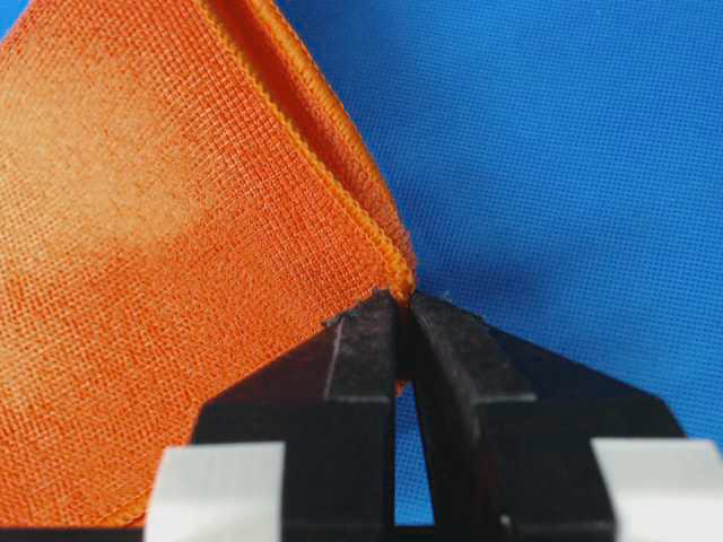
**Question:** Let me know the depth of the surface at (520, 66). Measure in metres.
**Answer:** Its depth is about 0.179 metres.

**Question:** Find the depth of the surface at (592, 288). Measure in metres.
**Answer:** Depth: 0.171 metres.

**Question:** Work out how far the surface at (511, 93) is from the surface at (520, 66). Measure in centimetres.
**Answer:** Approximately 0.7 centimetres.

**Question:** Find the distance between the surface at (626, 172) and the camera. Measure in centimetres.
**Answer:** That's 17.4 centimetres.

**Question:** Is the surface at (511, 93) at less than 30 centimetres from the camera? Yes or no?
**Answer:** yes

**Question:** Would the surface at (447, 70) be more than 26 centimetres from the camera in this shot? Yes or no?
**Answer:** no

